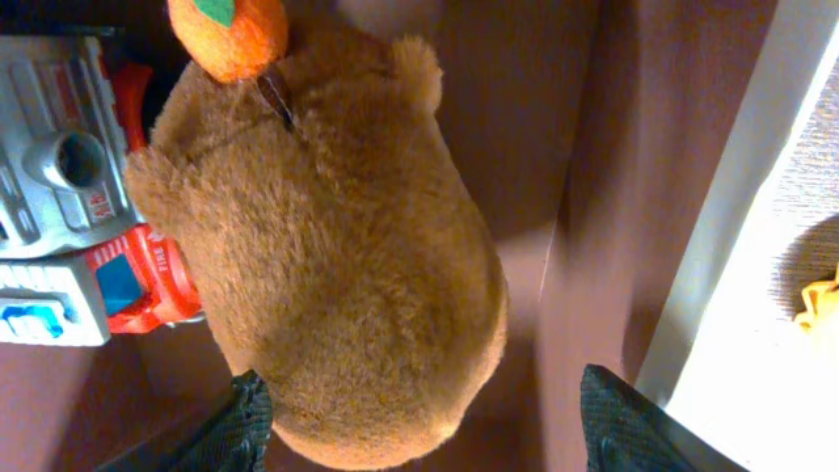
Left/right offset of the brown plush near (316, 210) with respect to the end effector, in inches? 0.8 in to the left
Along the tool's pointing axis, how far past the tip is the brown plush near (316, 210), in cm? ~1.1 cm
